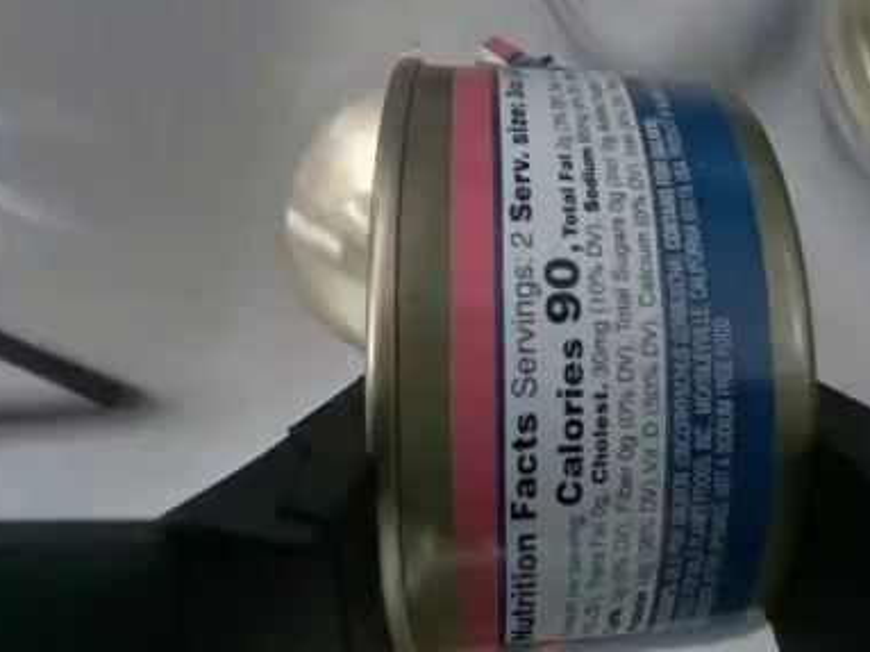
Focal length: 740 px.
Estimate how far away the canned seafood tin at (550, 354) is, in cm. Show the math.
Actual size ≈ 4.6 cm
Edge pixels: (369, 354), (812, 354)
Size in pixels = 812 - 369 = 443 px
Depth = focal length * actual size / size in pixels = 740 * 4.6 / 443 = 7.7 cm
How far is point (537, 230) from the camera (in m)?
0.077
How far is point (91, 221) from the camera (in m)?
0.326
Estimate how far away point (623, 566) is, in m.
0.077
